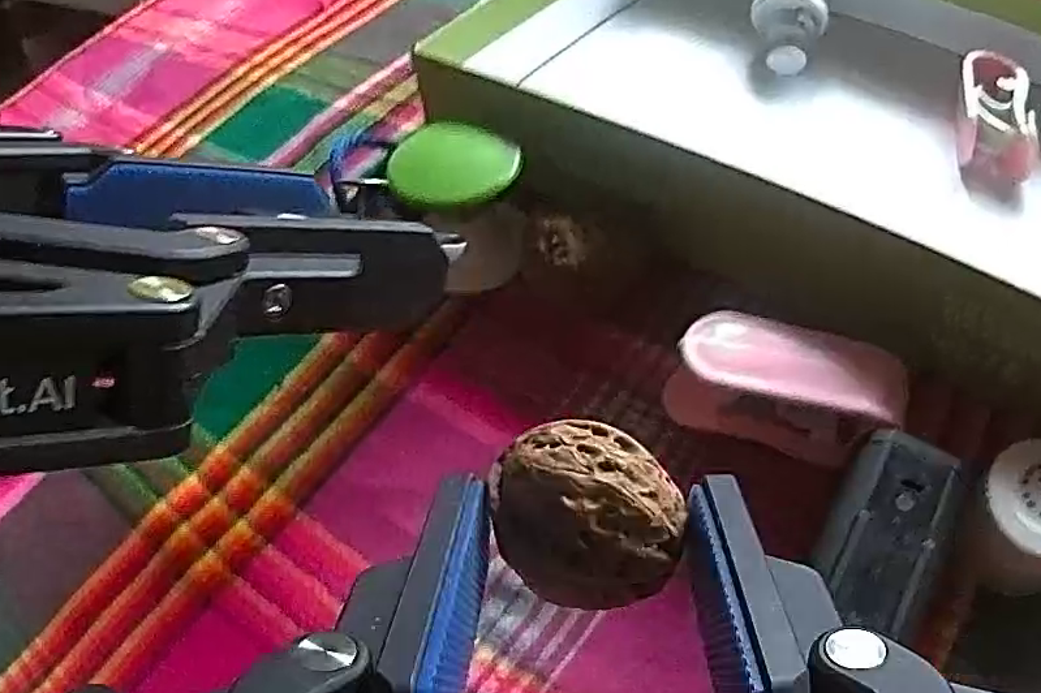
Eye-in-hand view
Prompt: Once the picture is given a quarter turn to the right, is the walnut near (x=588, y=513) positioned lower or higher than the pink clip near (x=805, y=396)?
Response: Higher.

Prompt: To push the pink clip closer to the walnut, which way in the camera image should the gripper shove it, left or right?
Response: Left.

